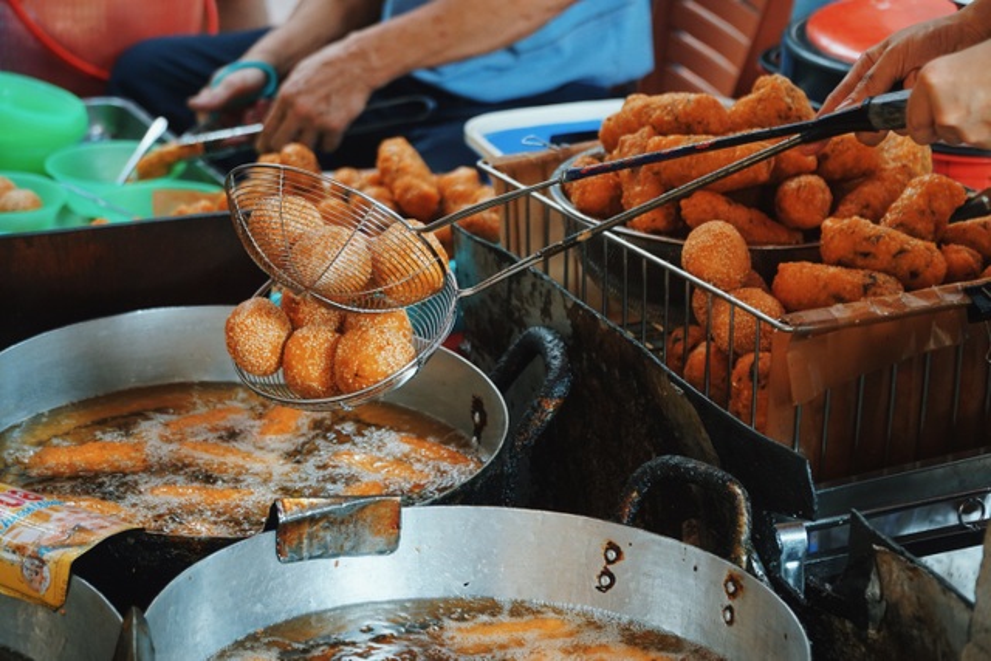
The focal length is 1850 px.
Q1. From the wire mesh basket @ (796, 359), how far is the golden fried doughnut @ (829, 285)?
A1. 4in

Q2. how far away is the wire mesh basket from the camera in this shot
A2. 42in, roughly.

